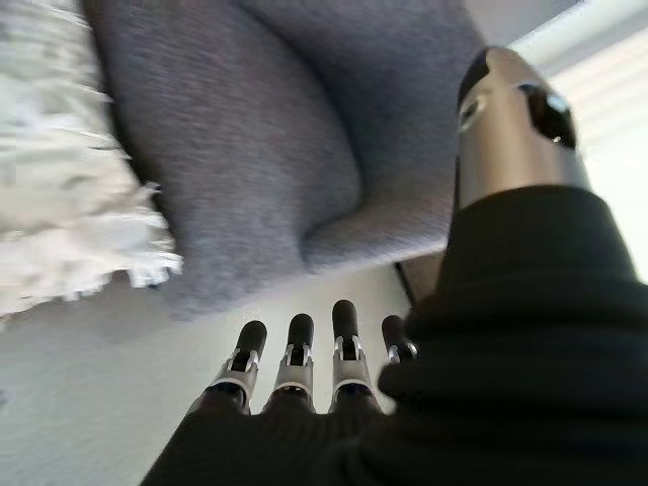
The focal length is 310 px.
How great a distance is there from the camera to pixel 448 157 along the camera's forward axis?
712 millimetres

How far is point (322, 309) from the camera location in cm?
113.3

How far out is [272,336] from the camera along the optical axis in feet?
3.024

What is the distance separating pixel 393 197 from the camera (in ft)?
2.193

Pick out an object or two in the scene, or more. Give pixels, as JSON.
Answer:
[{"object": "cushion", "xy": [62, 193]}]

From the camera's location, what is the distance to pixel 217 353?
2.511ft

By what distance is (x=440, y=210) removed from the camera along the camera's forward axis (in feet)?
1.621
